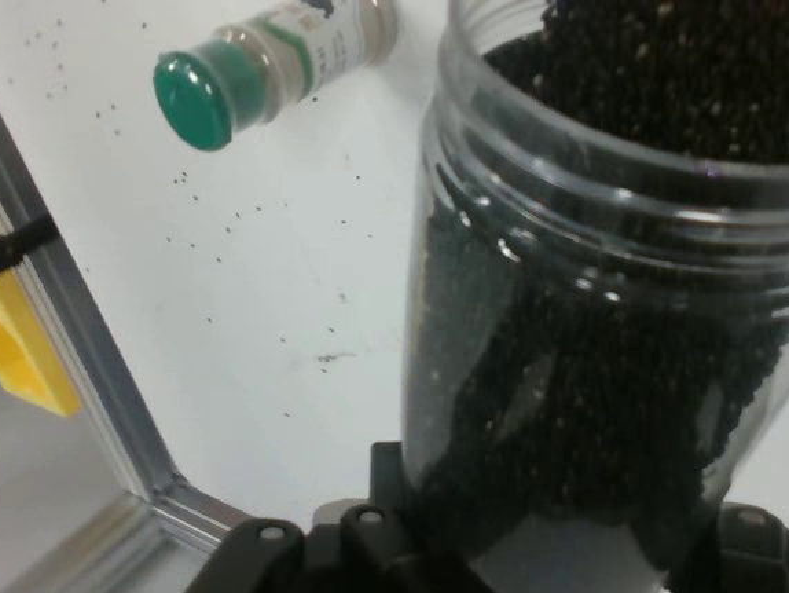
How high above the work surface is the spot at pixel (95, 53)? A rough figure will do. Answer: about 0 inches
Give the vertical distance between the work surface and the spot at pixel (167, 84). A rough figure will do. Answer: about 4 inches
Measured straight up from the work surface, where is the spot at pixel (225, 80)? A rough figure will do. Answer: about 4 inches
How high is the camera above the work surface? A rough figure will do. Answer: about 11 inches
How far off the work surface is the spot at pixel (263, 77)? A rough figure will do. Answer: about 3 inches
